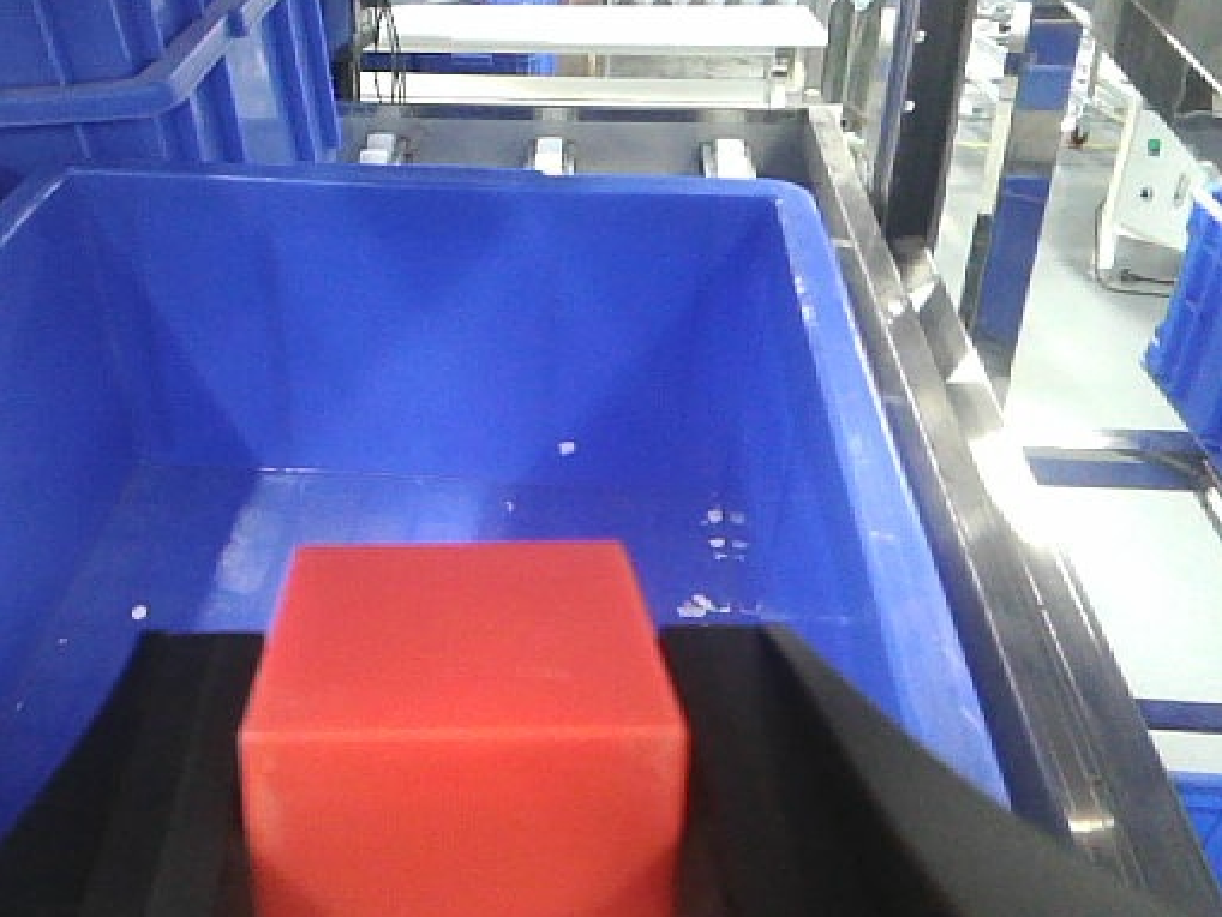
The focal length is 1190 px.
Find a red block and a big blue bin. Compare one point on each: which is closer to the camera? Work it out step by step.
Red block: pixel (466, 738), depth ~ 9.2 cm
Big blue bin: pixel (166, 378), depth ~ 61.8 cm
Comparison: 9.2 < 61.8
Answer: red block
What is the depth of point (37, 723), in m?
0.491
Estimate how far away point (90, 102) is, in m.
0.552
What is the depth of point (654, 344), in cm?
57.5
